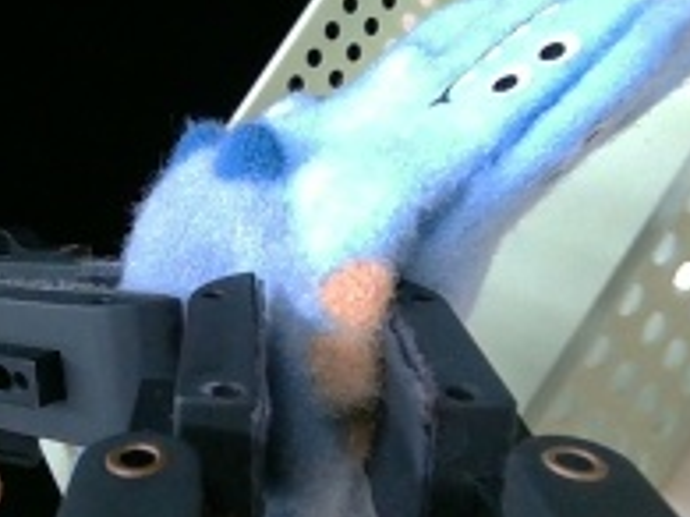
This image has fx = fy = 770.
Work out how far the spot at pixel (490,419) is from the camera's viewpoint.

The camera is 7 cm from the spot at pixel (490,419).

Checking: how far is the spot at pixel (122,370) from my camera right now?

Maybe 11 cm.

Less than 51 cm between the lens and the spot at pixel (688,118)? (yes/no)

yes

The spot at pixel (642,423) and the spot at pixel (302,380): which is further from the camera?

The spot at pixel (642,423) is deeper.

